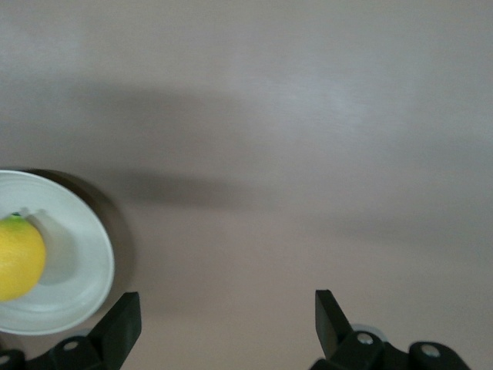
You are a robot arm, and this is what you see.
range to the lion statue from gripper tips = lion statue not visible
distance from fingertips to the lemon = 24.5 cm
